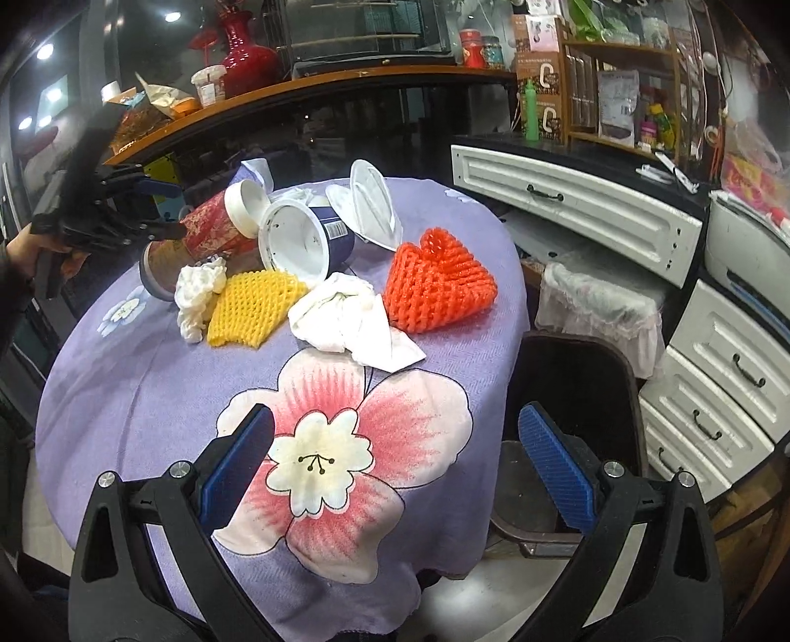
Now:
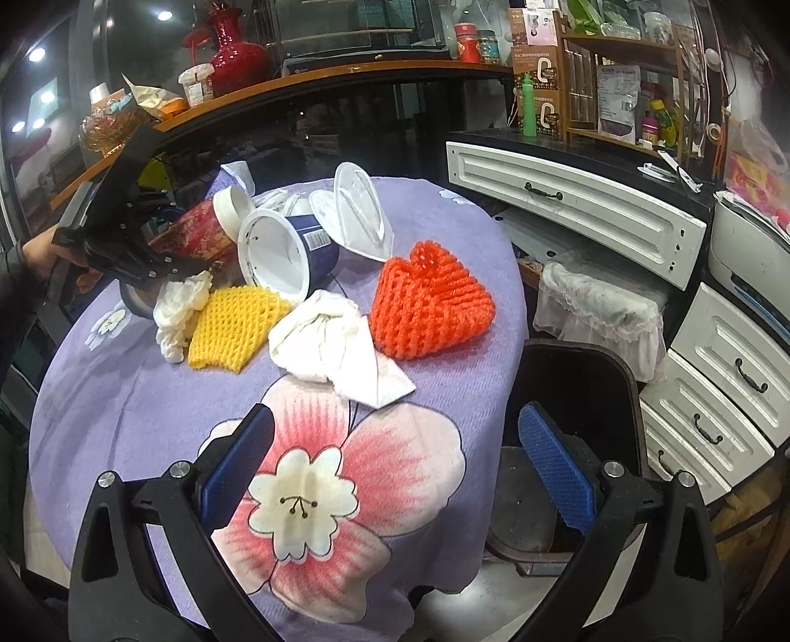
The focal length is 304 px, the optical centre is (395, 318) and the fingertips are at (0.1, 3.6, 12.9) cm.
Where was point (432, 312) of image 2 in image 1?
[441, 286]
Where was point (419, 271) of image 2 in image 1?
[428, 255]
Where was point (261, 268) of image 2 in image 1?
[280, 255]
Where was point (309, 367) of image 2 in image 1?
[328, 338]
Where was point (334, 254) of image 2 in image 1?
[349, 244]
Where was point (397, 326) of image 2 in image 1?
[409, 300]
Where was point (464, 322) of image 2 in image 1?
[470, 296]
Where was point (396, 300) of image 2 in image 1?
[408, 277]
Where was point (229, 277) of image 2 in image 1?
[242, 264]
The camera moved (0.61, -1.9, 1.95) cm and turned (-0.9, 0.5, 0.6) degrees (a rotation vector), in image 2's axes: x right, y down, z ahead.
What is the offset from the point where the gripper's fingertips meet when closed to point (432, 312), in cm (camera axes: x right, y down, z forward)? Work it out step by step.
Same point in image 1: (441, 286)
Lens distortion: small
Without the rotation = (441, 286) rotated by (0.9, -0.5, -0.6) degrees = (438, 281)
Disparity in y = 281 - 312 = -31 px
Pixels from centre = 281 - 318 = -37 px
Depth = (focal length · move down - pixels from centre · move ahead) / disparity = (304 · (-1.9) - (-37) · 1.95) / (-31) = (-577.6 - (-72.15)) / (-31) = -505.45 / (-31) = 16.3 cm
Right of the camera = (x - centre x) · depth / focal length = (432 - 395) · 16.3 / 304 = 2.0 cm
Down from the camera = (y - centre y) · depth / focal length = (312 - 318) · 16.3 / 304 = -0.3 cm
From the fingertips = (right, down, depth) - fingertips = (2.0, -0.3, 16.3) - (0.1, 3.6, 12.9) = (1.9, -3.9, 3.4) cm
Between the fingers? no
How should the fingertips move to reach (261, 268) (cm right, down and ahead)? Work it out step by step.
Same point in image 1: (280, 255)
Lens distortion: small
Without the rotation = (280, 255) rotated by (0.9, -0.5, -0.6) degrees = (276, 251)
Disparity in y = 251 - 268 = -17 px
Pixels from centre = 251 - 318 = -67 px
Depth = (focal length · move down - pixels from centre · move ahead) / disparity = (304 · (-1.9) - (-67) · 1.95) / (-17) = (-577.6 - (-130.65)) / (-17) = -446.95 / (-17) = 26.3 cm
Right of the camera ≈ -12.5 cm
Down from the camera ≈ -4.7 cm
From the fingertips = (right, down, depth) - fingertips = (-12.5, -4.7, 26.3) - (0.1, 3.6, 12.9) = (-12.6, -8.3, 13.4) cm
Between the fingers? no
